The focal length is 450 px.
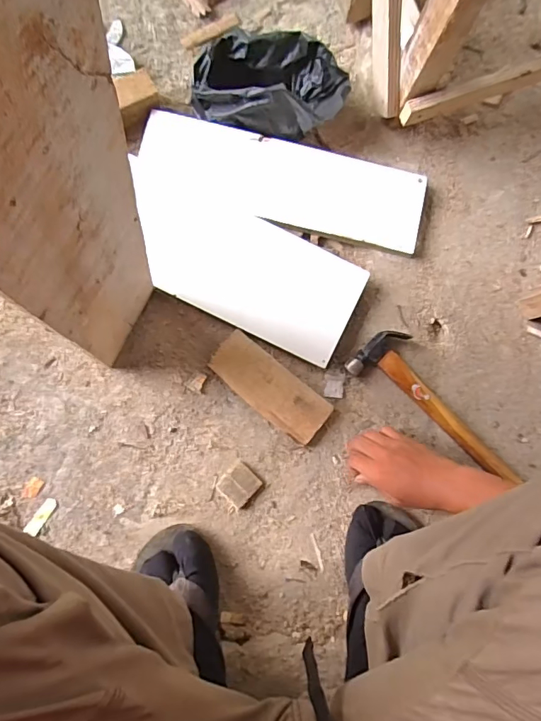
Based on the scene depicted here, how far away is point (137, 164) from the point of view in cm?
62.8

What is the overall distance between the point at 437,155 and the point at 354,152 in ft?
0.408

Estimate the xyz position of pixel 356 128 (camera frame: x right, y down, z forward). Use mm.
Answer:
(130, -352, 687)

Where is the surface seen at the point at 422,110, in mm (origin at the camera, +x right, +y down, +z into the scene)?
(208, -342, 621)

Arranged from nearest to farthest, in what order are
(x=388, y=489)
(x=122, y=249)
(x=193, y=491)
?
1. (x=122, y=249)
2. (x=388, y=489)
3. (x=193, y=491)

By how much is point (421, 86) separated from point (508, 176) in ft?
0.681

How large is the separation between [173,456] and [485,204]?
1.915 ft

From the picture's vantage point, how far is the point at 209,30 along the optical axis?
27.10 inches

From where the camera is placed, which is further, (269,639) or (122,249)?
(269,639)

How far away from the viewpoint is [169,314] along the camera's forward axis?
0.611 m

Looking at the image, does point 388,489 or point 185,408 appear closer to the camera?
point 388,489

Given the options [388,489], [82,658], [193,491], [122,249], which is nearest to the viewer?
[82,658]

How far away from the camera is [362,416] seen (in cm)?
62.7

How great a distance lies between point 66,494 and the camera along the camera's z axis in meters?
0.580

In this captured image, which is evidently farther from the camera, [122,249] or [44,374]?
[44,374]

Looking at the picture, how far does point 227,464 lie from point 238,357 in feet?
0.471

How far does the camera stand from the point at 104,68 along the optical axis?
22.1 cm

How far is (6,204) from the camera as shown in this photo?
0.198 m

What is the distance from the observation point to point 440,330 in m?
0.655

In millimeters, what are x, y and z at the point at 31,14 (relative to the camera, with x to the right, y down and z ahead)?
(-84, -121, 159)

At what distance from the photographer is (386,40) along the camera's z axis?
1.932ft

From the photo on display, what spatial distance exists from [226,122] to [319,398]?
0.409 metres

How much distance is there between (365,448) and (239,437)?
165mm
